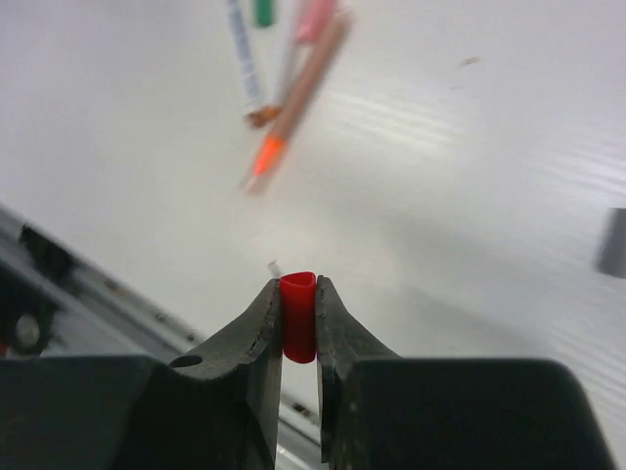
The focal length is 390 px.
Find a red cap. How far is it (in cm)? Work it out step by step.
Position in the image: (298, 284)
Endpoints: (297, 272), (297, 361)
Span in pixels = 361 − 272 = 89 px
Physical span ≈ 3.0 cm
Depth = focal length × physical span / span in pixels = 390 × 3.0 / 89 = 13.1 cm
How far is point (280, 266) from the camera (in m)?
0.249
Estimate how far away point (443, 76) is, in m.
0.198
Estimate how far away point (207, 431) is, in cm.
5.1
